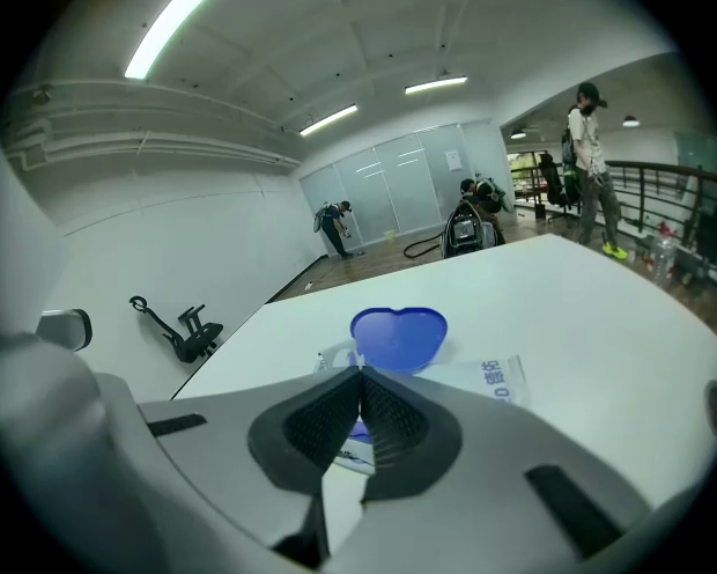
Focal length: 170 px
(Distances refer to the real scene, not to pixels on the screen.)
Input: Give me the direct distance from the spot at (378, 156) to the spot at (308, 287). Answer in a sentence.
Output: distance from the spot at (378, 156) to the spot at (308, 287) is roughly 10.8 ft
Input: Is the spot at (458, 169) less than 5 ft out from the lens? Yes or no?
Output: no
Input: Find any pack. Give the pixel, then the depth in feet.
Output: (495, 380), 0.4 ft
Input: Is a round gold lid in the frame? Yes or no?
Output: no
